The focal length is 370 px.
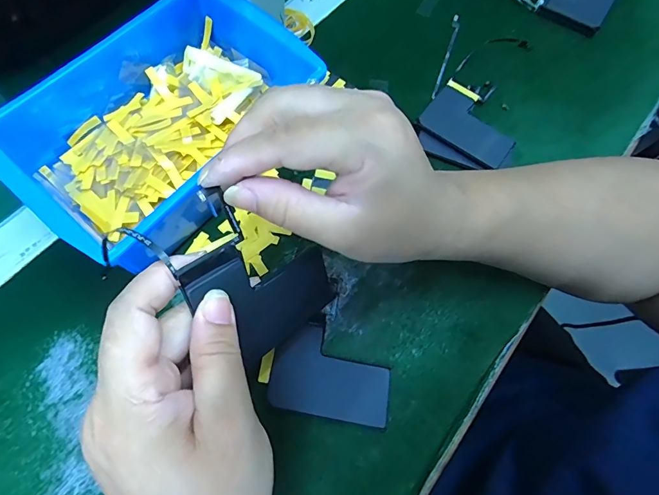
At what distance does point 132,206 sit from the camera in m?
0.25

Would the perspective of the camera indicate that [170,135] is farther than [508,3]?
No

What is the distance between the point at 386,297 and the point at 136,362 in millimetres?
179

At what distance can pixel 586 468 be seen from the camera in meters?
0.21

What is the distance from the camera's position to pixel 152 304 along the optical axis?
139 mm

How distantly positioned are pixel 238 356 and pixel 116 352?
0.150 ft

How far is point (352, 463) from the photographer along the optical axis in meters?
0.23

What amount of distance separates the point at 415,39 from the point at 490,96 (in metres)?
0.09

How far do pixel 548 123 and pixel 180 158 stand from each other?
12.60 inches

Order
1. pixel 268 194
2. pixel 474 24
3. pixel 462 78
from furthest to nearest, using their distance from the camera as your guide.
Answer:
pixel 474 24 > pixel 462 78 > pixel 268 194

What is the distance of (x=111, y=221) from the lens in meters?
0.25

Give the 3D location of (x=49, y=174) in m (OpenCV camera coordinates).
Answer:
(-0.214, -0.055, 0.269)

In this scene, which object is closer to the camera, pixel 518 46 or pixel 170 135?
pixel 170 135

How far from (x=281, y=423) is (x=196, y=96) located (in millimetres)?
245

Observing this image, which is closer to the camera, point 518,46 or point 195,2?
point 195,2

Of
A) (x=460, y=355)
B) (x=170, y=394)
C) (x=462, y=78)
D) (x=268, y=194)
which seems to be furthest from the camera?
(x=462, y=78)

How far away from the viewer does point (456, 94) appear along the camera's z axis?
338mm

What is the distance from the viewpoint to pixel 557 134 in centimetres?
34.2

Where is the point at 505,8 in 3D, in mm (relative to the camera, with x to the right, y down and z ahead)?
(179, -246, 393)

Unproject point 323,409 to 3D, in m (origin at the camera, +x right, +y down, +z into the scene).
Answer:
(-0.005, 0.100, 0.235)

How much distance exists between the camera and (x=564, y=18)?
1.291 ft

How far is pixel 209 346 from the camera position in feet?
0.48

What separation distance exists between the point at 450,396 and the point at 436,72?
27.8 centimetres
